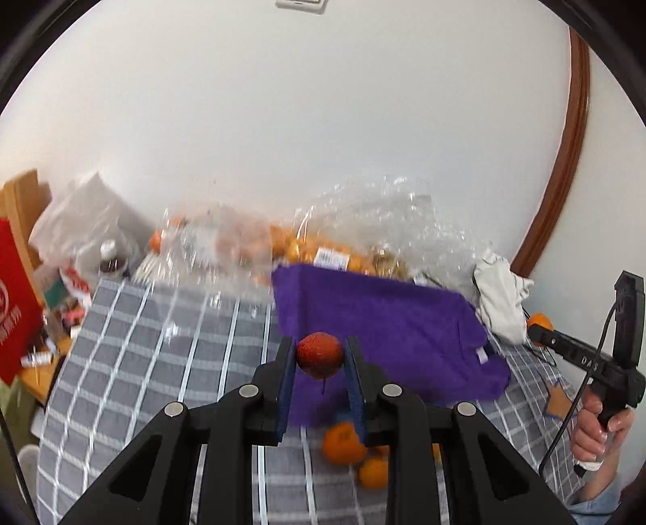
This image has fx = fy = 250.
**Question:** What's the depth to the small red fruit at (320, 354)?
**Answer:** 110 millimeters

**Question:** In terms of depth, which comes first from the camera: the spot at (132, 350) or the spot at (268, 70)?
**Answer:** the spot at (132, 350)

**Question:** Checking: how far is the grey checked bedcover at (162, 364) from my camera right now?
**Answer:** 218 millimeters

